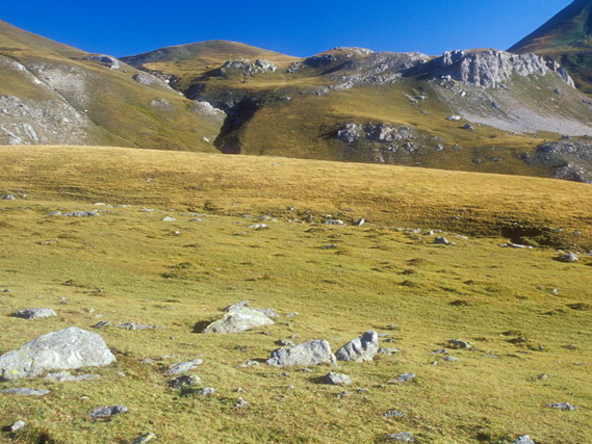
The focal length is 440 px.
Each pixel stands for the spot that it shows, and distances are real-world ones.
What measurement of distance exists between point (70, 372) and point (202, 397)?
3.47 metres

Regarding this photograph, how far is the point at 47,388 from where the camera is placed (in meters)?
10.5

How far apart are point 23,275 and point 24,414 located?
877 inches

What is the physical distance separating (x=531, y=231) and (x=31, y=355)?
52147 millimetres

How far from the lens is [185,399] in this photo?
1085 cm

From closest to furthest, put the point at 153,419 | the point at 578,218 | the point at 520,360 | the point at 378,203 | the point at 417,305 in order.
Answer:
the point at 153,419 → the point at 520,360 → the point at 417,305 → the point at 578,218 → the point at 378,203

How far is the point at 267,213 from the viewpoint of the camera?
58782 millimetres

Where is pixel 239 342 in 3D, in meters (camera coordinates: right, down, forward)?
(-2.08, 4.55, 17.02)

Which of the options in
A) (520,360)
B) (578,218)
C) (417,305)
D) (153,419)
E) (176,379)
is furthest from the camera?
(578,218)

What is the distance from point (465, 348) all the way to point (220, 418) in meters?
13.0

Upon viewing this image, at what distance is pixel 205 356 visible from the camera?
14.7m

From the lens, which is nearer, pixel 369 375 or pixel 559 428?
pixel 559 428

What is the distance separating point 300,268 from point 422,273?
9691 millimetres

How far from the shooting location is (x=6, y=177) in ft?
233

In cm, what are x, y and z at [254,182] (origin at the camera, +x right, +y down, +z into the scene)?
(-676, -657, 7389)

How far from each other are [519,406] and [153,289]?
68.9 feet

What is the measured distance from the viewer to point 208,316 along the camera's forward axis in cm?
2091

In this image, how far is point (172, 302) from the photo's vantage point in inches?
957

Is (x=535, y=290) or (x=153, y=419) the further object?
(x=535, y=290)

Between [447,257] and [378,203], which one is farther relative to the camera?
[378,203]

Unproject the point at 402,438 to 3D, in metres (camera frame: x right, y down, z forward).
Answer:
(2.33, 4.72, 9.61)

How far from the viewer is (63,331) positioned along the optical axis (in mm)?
12714

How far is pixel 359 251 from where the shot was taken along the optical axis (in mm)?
41267
